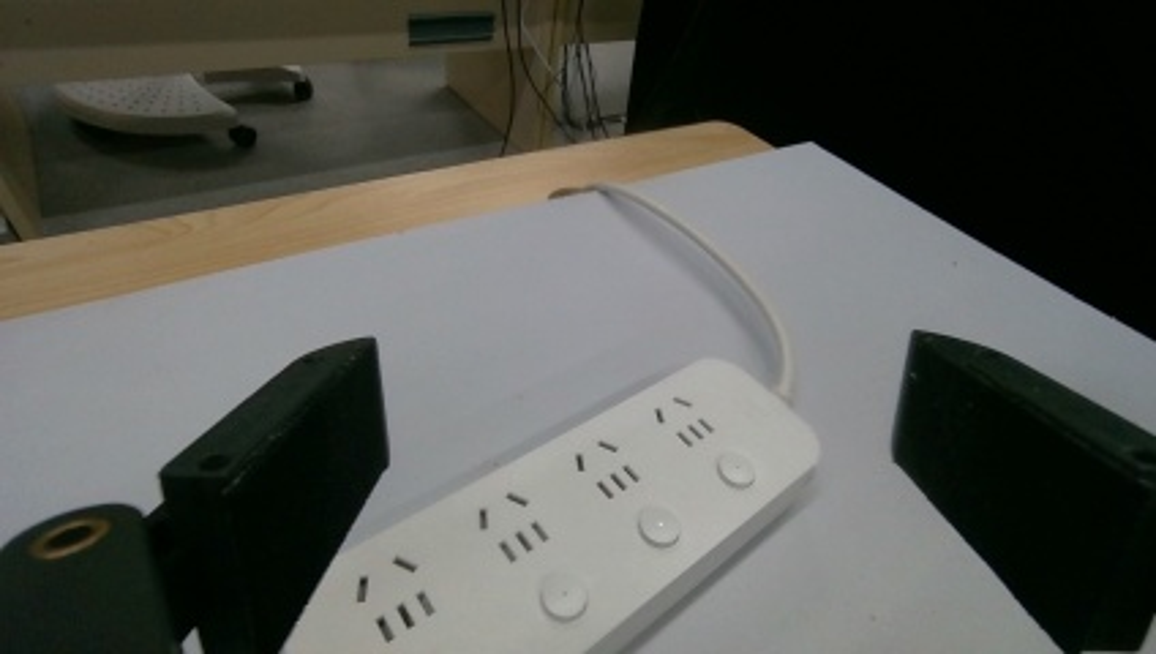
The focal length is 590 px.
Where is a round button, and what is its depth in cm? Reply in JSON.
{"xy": [563, 592], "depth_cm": 18.2}
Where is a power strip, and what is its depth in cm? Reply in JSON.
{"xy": [560, 551], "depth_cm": 19.3}
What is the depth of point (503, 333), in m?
0.306
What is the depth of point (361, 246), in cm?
33.9
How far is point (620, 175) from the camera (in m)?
0.480
